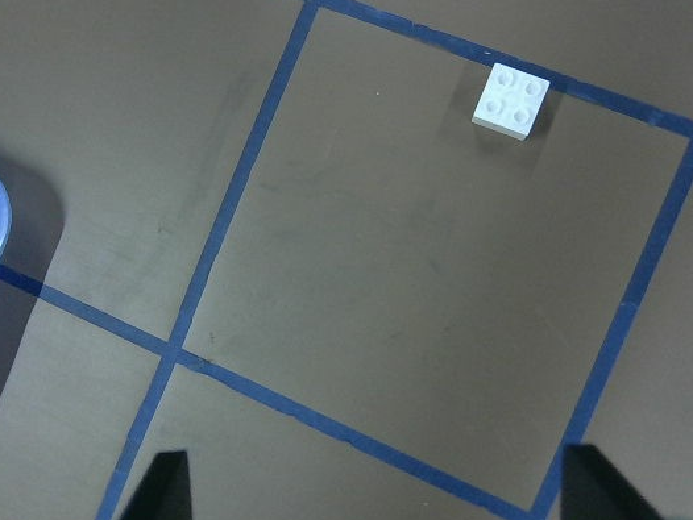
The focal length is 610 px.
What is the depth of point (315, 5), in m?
0.375
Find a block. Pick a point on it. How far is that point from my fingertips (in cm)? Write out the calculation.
Where the fingertips would meet: pixel (371, 462), depth ≈ 16.0 cm
Block: pixel (510, 103), depth ≈ 33.7 cm
Ahead = object depth − fingertip depth = 33.7 − 16.0 = 17.7 cm
Right of the fingertips ≈ 8.9 cm
Down from the fingertips ≈ -13.4 cm
Total distance = √(ahead² + right² + down²) = √(17.7² + 8.9² + (-13.4)²) = 23.9 cm
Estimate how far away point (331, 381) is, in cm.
37.1
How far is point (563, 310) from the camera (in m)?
0.350
